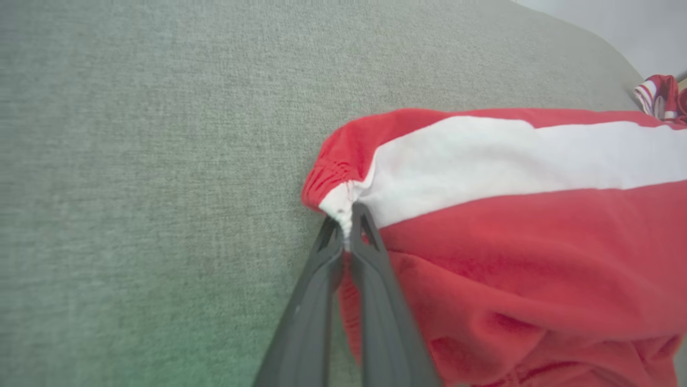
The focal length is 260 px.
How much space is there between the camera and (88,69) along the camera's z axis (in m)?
0.10

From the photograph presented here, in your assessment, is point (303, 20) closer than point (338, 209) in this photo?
No

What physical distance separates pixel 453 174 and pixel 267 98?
9.5 centimetres

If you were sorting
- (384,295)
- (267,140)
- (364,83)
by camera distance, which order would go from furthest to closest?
(364,83), (267,140), (384,295)

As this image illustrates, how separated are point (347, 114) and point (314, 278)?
96 millimetres

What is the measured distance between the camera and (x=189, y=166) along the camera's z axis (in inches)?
4.02

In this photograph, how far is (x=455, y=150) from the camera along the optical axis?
4.62 inches

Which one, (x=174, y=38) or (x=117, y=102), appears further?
(x=174, y=38)

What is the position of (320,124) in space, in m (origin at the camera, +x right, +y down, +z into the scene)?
(-0.012, -0.040, 0.130)

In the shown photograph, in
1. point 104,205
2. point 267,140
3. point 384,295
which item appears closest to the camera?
point 384,295

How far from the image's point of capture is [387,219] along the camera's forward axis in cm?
10.7

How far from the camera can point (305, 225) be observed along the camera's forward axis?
0.11 metres

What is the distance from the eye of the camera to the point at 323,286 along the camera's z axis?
7.1 centimetres

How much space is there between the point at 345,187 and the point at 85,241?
93mm

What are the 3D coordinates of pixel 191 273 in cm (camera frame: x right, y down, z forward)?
(-5.5, 2.4, 9.1)

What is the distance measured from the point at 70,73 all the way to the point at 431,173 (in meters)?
0.16

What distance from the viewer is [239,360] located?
0.09 metres

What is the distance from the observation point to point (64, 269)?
7.9 centimetres

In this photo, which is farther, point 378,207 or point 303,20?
point 303,20

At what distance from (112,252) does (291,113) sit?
91 millimetres

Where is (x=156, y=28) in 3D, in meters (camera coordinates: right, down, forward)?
(-0.093, -0.088, 0.122)

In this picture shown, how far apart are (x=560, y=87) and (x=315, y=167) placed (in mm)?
286

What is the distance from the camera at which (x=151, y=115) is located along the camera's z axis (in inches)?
4.10
